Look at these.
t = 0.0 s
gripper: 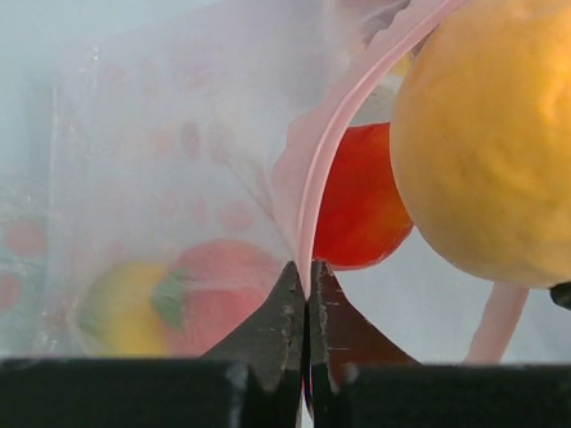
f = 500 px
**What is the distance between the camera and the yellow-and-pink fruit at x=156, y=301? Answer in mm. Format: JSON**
{"answer_mm": 339}

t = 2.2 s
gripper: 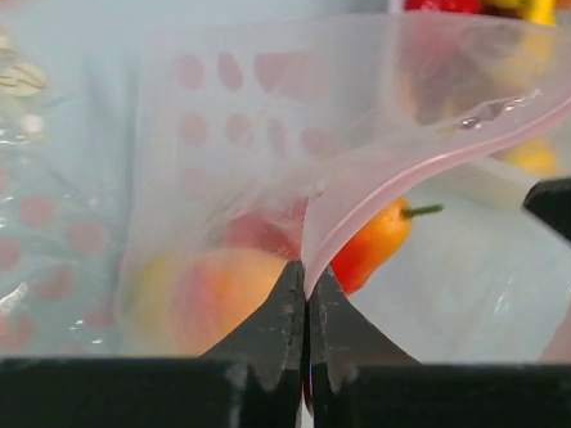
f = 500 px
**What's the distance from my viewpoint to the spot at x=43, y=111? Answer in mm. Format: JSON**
{"answer_mm": 407}

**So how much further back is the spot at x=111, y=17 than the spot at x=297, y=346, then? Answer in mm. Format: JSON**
{"answer_mm": 374}

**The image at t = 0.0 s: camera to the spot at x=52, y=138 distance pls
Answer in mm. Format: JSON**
{"answer_mm": 394}

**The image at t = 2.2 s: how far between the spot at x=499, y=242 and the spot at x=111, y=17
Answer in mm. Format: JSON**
{"answer_mm": 438}

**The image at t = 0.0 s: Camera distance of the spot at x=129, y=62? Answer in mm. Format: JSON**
{"answer_mm": 432}

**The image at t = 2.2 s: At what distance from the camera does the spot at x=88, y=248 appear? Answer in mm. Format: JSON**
{"answer_mm": 380}

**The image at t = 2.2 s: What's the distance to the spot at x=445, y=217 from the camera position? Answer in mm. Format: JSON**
{"answer_mm": 504}

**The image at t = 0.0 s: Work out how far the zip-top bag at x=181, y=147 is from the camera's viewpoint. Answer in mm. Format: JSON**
{"answer_mm": 387}

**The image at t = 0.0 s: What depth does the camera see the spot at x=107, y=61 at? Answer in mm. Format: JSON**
{"answer_mm": 432}

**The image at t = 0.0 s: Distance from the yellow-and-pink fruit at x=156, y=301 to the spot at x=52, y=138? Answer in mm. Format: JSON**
{"answer_mm": 158}

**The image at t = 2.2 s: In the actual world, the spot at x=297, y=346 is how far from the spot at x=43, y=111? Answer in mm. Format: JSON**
{"answer_mm": 388}

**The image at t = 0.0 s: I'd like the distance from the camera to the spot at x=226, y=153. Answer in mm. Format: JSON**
{"answer_mm": 374}

